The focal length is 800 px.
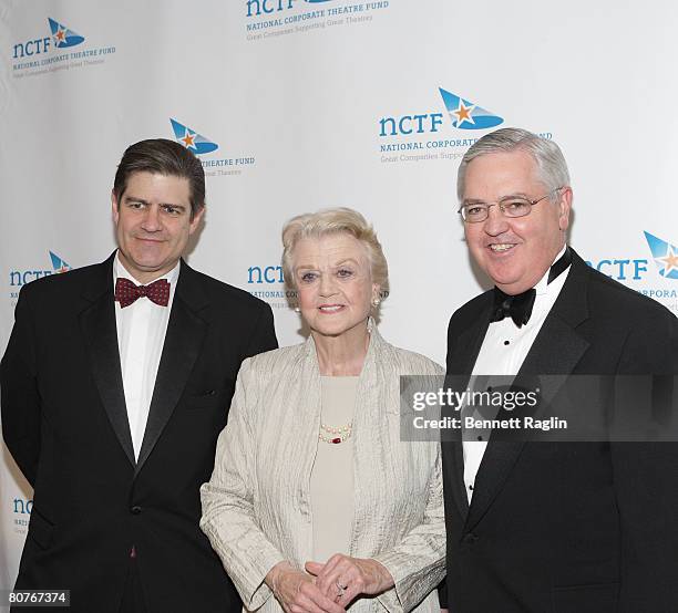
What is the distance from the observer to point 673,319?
1904 mm

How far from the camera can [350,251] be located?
2.43 meters

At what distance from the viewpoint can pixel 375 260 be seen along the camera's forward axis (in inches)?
98.0

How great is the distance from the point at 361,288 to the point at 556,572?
974mm

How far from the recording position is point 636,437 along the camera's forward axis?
1830mm

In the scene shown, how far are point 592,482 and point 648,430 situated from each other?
19 cm

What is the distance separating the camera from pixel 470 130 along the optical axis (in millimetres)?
3230

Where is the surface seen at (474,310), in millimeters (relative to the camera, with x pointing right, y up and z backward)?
(436, -12, -2568)

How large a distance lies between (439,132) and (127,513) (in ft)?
6.23

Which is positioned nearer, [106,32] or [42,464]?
[42,464]

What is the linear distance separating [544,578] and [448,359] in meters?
0.75

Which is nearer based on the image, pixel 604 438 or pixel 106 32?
pixel 604 438

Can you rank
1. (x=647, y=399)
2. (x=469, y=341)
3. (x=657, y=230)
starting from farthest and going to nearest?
(x=657, y=230)
(x=469, y=341)
(x=647, y=399)

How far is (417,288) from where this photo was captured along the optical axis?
11.1 ft

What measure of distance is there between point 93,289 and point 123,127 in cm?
145

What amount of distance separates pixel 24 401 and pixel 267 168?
1.48 m

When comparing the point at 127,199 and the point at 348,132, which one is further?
the point at 348,132

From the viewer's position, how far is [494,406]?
82.9 inches

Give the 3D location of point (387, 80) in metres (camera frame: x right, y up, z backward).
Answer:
(0.20, 0.95, -3.36)

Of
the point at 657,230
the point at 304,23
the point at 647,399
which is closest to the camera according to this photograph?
the point at 647,399

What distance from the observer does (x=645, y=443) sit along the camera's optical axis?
5.96 ft

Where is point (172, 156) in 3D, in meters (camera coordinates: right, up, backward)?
(-0.57, 0.51, -2.72)

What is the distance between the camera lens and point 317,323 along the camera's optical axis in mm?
2426
